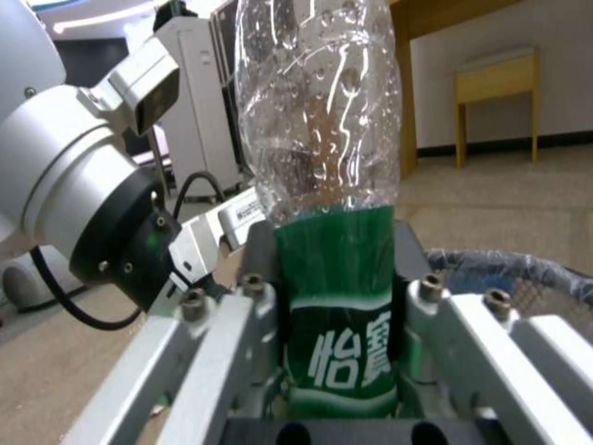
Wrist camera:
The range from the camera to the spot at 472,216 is 1.14 meters.
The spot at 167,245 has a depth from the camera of 0.20 meters.
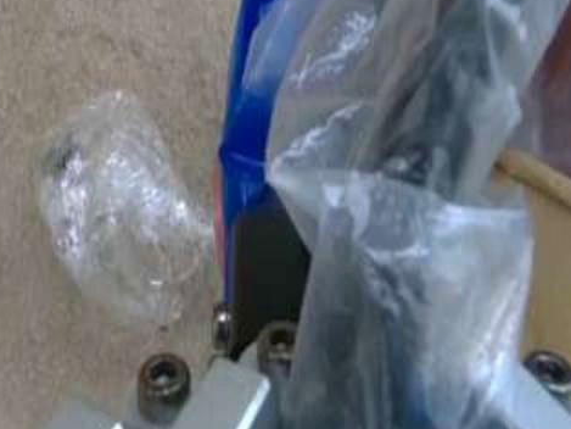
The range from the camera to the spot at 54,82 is 0.36 meters.
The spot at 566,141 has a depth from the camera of 0.18 meters.
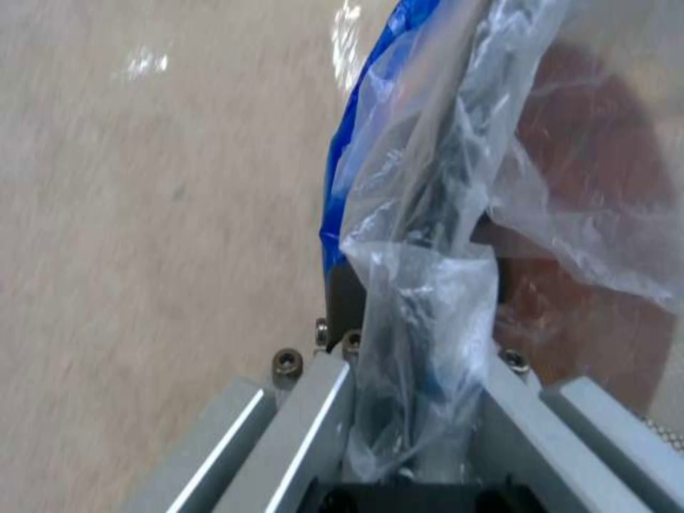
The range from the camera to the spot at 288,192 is 0.43 meters.
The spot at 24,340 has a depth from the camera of 0.37 meters.
